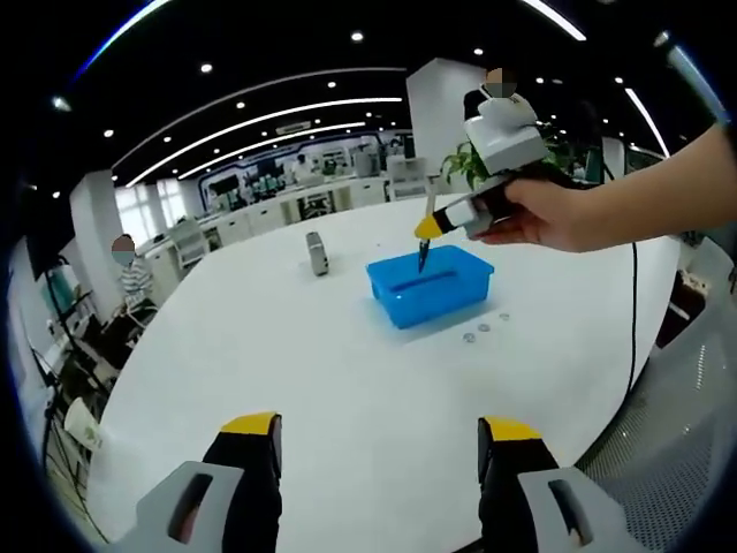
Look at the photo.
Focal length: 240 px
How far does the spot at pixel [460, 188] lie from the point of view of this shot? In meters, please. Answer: 2.535 meters
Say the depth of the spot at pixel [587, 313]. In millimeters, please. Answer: 287 millimeters
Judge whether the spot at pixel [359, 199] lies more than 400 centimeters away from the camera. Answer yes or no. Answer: No
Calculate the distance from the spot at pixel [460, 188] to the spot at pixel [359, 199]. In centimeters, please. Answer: 118.2 centimeters
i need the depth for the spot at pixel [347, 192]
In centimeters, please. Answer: 266.6 centimeters
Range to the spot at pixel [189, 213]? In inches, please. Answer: 172.9 inches
